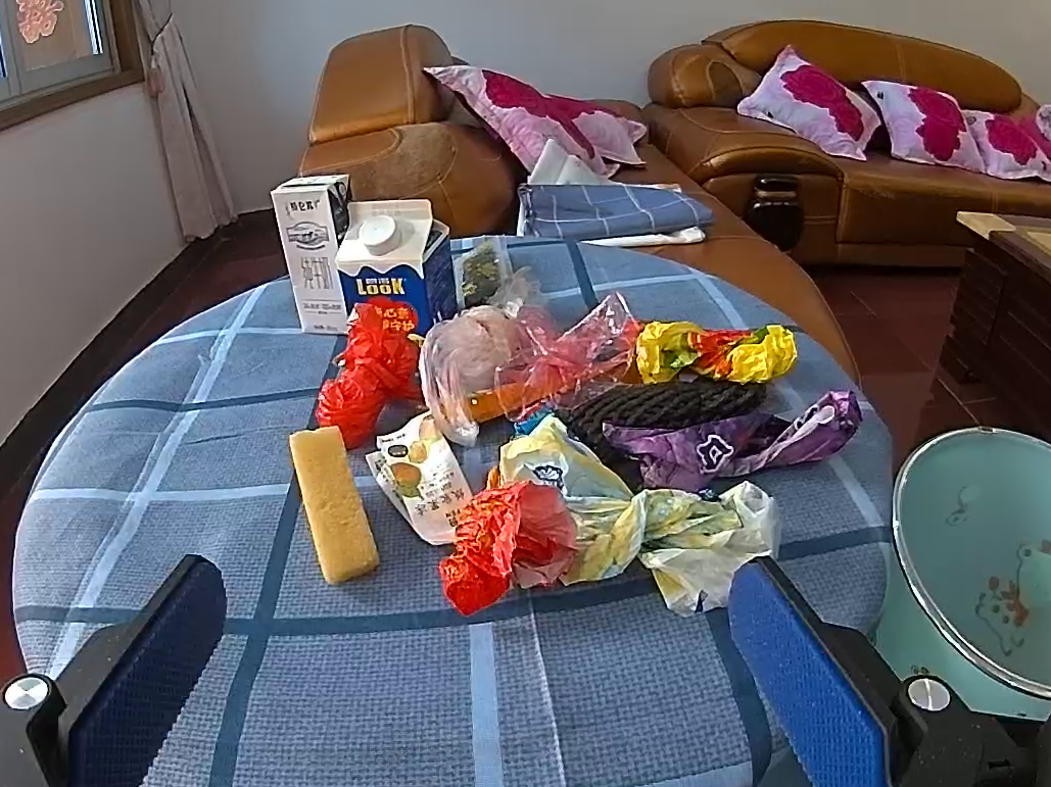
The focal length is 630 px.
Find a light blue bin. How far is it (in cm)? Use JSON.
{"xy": [999, 525], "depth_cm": 34.9}
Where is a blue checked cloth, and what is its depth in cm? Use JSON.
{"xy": [552, 211], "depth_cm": 122.7}
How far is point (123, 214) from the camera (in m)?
1.952
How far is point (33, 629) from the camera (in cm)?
26.0
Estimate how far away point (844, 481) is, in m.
0.302
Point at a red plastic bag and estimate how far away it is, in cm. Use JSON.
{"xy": [517, 534], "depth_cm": 25.8}
